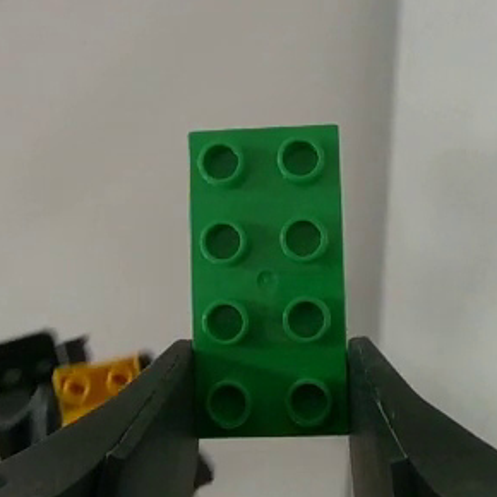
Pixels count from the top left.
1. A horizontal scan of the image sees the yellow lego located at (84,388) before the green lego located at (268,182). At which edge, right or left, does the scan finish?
right
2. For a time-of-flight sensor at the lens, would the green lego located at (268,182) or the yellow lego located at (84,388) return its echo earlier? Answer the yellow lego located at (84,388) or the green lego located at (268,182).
the green lego
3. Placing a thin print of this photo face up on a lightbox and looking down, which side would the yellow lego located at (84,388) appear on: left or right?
left
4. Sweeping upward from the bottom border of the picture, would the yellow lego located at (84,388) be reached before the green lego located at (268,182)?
yes
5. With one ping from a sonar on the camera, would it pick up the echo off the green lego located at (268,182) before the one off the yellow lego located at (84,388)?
yes
